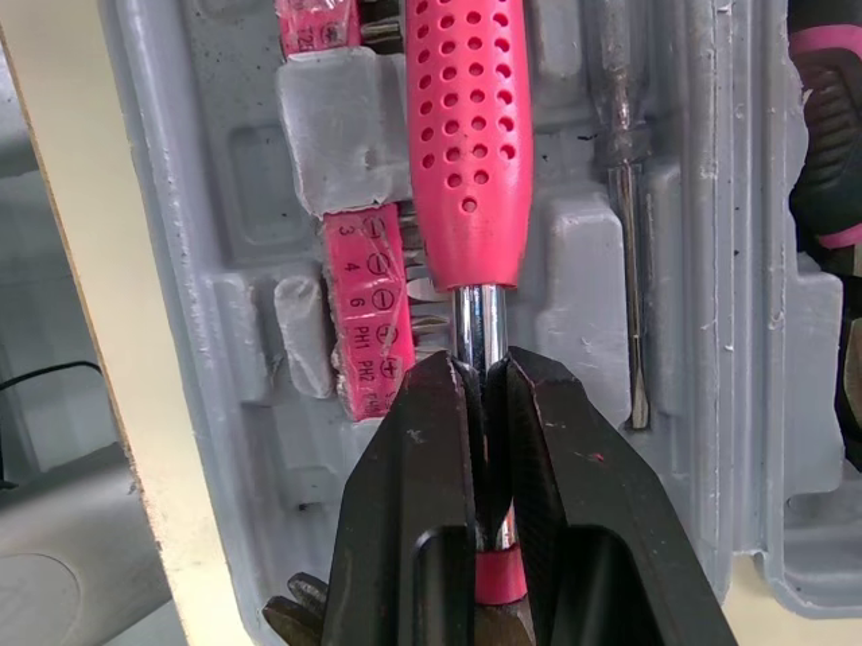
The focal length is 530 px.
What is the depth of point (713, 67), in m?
0.100
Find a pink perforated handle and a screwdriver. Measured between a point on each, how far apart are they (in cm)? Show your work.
Pink perforated handle: at (468, 77), depth ≈ 9.1 cm
Screwdriver: at (617, 59), depth ≈ 10.8 cm
Gap in the image plane ≈ 3.4 cm
Depth gap = 10.8 − 9.1 = 1.7 cm
Distance = √(gap in the image plane² + depth gap²) = √(3.4² + 1.7²) = 3.8 cm
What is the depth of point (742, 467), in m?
0.118
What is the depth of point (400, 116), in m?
0.107
